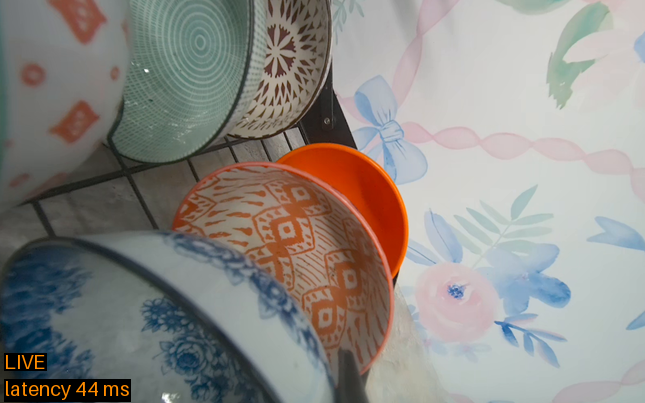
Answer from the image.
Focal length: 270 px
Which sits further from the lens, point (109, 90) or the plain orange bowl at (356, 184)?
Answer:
the plain orange bowl at (356, 184)
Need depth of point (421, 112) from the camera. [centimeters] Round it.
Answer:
35 centimeters
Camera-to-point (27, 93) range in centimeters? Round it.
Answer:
5 centimeters
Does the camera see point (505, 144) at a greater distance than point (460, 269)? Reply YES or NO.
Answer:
NO
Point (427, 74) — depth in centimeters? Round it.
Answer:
34 centimeters
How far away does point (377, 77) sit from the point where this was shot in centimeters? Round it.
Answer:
36 centimeters
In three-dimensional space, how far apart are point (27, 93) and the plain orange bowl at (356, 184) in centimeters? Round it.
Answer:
16 centimeters
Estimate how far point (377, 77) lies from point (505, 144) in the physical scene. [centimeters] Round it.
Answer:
18 centimeters
